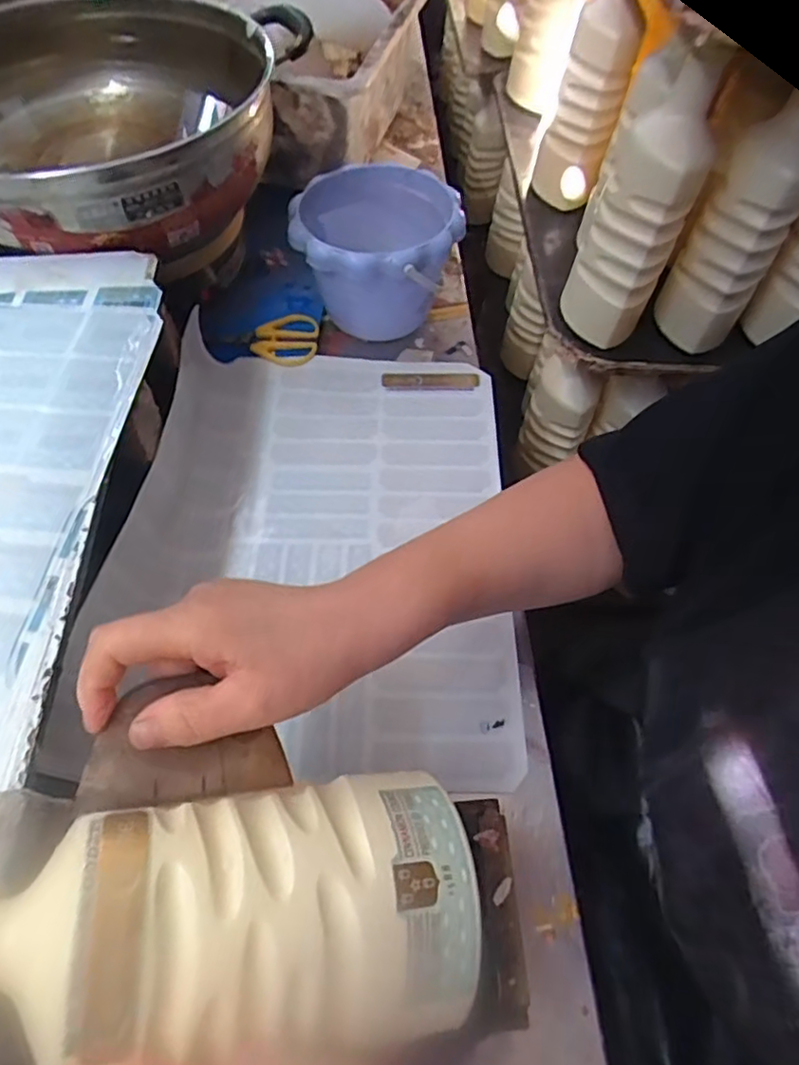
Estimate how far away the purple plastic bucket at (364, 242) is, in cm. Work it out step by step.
Edges: (373, 162), (373, 342)
Actual size ~ 17.6 cm
Apparent size = 342 - 162 = 180 px
Focal length ~ 630 px
Distance = focal length * actual size / apparent size = 630 * 17.6 / 180 = 61.6 cm
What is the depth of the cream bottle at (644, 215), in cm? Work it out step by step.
Edges: (713, 42), (585, 341)
Actual size ~ 27.3 cm
Apparent size = sqrt((713 - 585)**2 + (341 - 42)**2) = 325 px
Distance = focal length * actual size / apparent size = 630 * 27.3 / 325 = 52.9 cm
